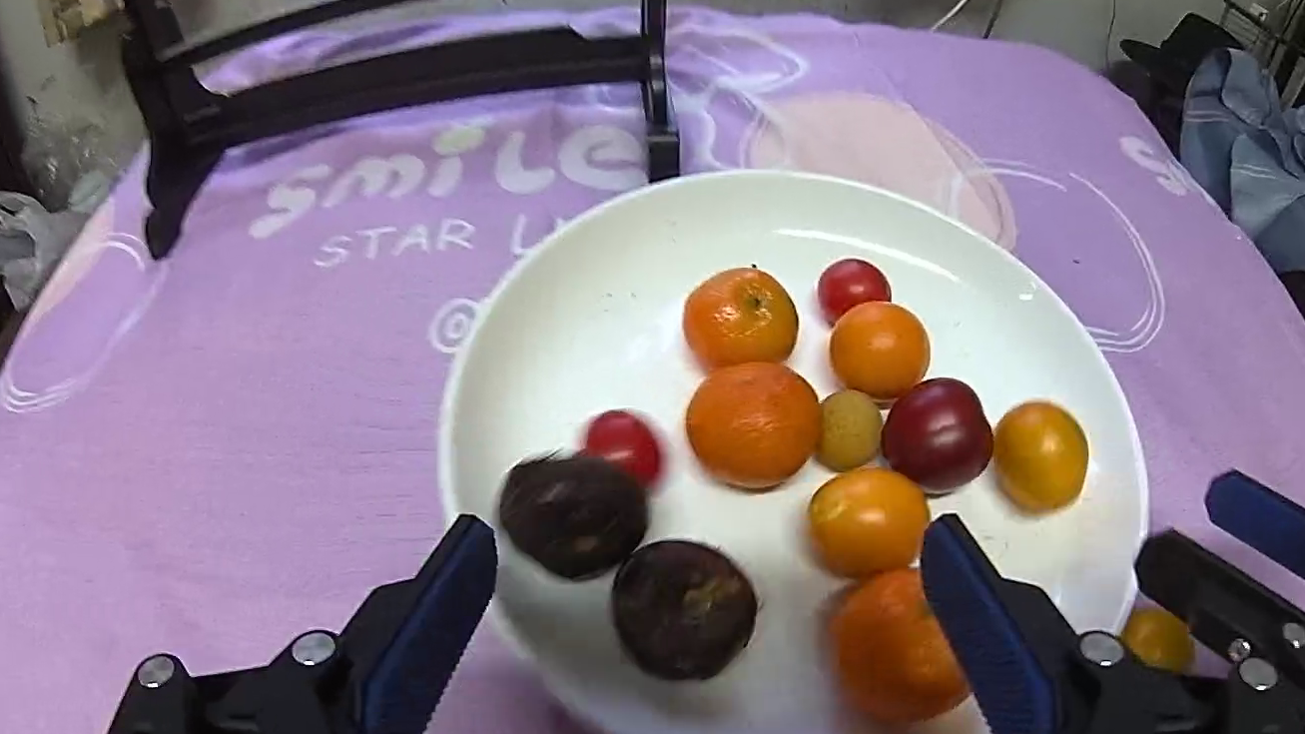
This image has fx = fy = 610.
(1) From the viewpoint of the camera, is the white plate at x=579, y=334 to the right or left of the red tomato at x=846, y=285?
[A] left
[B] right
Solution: [A]
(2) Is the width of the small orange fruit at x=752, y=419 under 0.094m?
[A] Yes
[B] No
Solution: [A]
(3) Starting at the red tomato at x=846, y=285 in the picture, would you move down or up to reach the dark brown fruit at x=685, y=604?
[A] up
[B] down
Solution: [B]
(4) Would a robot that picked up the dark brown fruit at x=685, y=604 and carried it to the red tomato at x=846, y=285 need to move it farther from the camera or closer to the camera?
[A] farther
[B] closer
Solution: [A]
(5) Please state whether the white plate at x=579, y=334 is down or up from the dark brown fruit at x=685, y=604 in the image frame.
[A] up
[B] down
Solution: [A]
